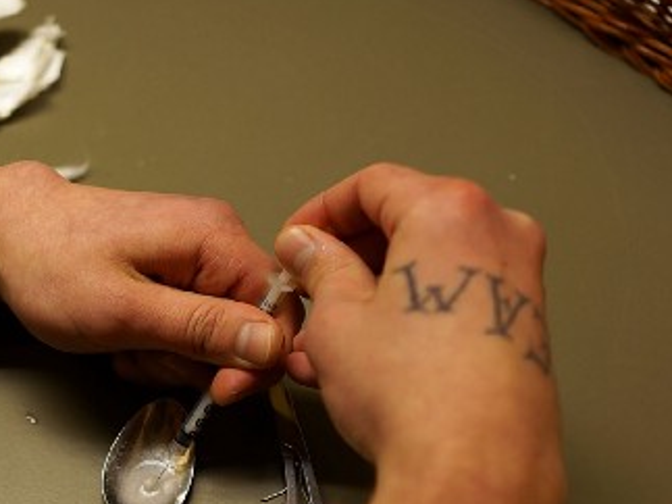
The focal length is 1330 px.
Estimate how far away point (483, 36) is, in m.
0.578
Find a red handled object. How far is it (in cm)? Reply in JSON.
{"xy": [302, 500], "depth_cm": 44.6}
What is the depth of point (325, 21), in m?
0.584
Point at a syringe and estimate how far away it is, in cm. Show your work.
Position in the image: (204, 398)
Edges: (173, 455), (288, 273)
Apparent span = √((288 − 173)² + (455 − 273)²) = 215 px
True span ≈ 7.3 cm
Depth = focal length × true span / apparent span = 1330 × 7.3 / 215 = 45.2 cm
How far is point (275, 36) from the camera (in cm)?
58.0
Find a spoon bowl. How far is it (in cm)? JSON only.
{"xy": [148, 469], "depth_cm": 45.2}
